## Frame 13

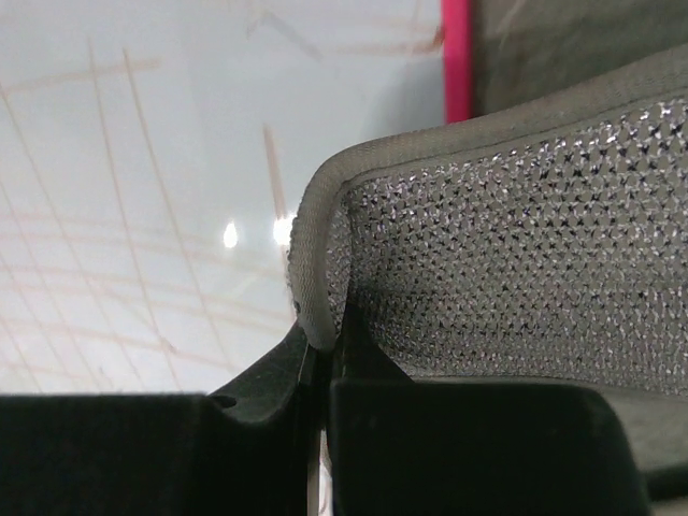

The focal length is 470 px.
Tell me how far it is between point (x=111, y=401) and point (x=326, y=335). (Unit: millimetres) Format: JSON {"answer_mm": 77}
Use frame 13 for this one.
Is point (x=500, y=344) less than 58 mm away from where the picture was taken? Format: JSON {"answer": false}
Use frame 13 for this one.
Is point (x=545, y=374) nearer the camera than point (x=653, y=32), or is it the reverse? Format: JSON {"answer": "point (x=653, y=32)"}
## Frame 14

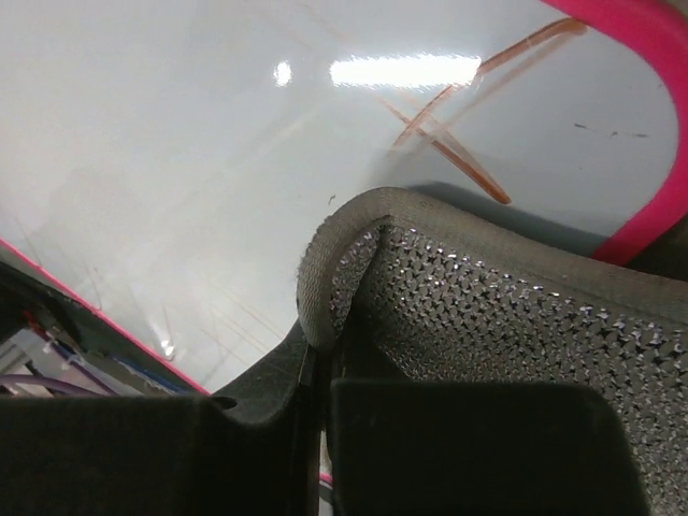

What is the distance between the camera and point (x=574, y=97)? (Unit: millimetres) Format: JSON {"answer_mm": 77}
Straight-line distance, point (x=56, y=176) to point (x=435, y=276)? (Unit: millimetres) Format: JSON {"answer_mm": 200}
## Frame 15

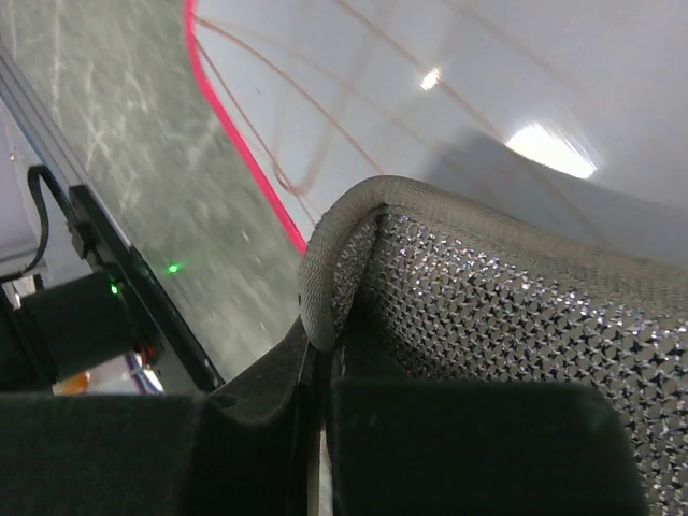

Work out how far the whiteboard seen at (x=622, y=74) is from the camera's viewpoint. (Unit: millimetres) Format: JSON {"answer_mm": 80}
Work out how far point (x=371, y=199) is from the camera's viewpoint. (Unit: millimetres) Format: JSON {"answer_mm": 102}
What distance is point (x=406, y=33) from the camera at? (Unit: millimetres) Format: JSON {"answer_mm": 110}
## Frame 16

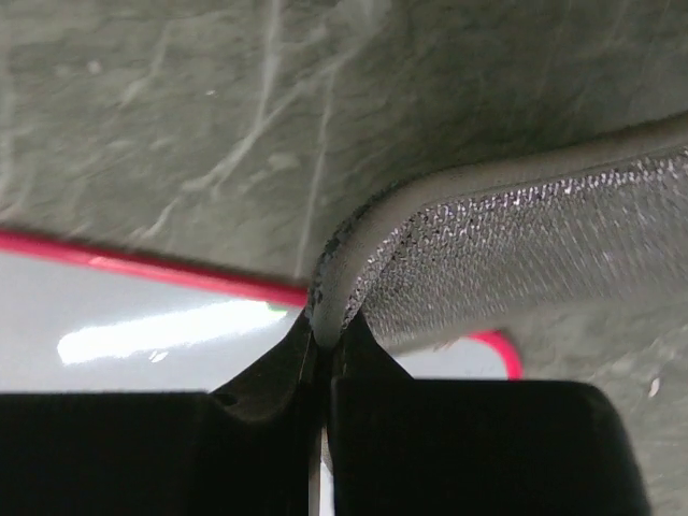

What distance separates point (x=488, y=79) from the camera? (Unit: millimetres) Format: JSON {"answer_mm": 147}
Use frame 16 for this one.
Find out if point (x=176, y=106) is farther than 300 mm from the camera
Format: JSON {"answer": false}
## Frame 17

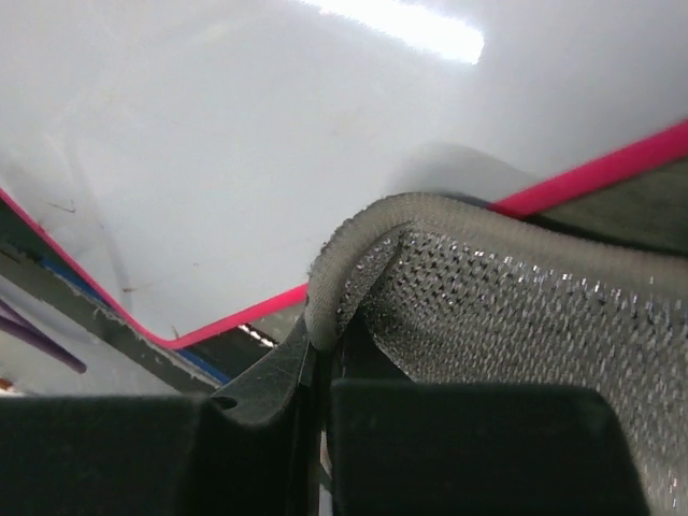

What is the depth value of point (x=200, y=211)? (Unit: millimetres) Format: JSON {"answer_mm": 171}
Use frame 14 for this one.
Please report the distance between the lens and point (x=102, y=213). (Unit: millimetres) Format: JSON {"answer_mm": 221}
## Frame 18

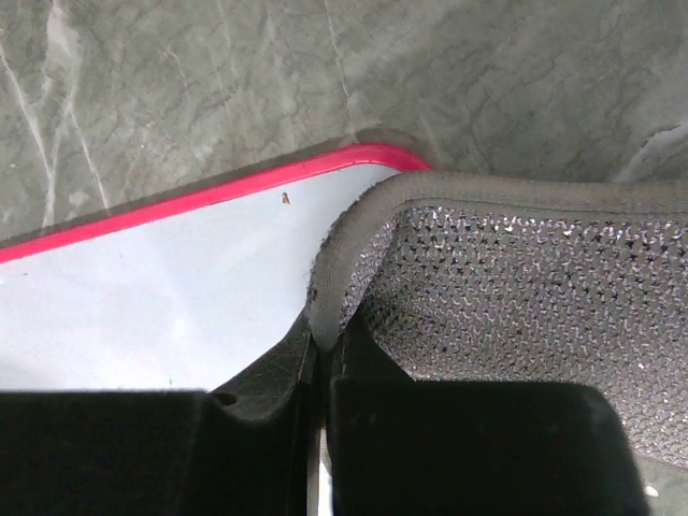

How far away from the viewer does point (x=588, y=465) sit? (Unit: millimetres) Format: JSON {"answer_mm": 29}
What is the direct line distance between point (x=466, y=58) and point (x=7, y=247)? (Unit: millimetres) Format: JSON {"answer_mm": 191}
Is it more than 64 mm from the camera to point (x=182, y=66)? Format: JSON {"answer": true}
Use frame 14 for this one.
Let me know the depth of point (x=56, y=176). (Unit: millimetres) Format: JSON {"answer_mm": 222}
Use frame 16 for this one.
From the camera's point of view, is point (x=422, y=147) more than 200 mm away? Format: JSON {"answer": false}
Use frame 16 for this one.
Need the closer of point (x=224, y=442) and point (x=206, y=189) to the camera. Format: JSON {"answer": "point (x=224, y=442)"}
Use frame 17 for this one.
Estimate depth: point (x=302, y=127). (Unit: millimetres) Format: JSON {"answer_mm": 123}
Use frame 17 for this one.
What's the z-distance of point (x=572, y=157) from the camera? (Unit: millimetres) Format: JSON {"answer_mm": 93}
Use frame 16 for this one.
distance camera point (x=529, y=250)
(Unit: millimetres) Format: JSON {"answer_mm": 132}
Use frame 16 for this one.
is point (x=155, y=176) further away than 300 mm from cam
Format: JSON {"answer": false}
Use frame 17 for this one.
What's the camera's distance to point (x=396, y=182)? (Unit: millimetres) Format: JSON {"answer_mm": 119}
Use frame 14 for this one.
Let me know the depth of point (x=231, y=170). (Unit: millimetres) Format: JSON {"answer_mm": 145}
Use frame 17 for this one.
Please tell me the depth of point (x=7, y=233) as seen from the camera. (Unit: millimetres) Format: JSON {"answer_mm": 286}
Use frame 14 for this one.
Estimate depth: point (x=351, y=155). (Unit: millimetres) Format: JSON {"answer_mm": 115}
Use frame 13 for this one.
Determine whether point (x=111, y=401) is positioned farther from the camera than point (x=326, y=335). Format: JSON {"answer": false}
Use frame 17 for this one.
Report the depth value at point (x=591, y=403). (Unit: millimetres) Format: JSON {"answer_mm": 33}
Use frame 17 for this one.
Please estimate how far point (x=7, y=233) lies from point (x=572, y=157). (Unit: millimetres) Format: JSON {"answer_mm": 317}
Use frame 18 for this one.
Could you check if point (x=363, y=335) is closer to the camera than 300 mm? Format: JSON {"answer": true}
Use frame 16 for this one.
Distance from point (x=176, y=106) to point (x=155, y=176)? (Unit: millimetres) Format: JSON {"answer_mm": 24}
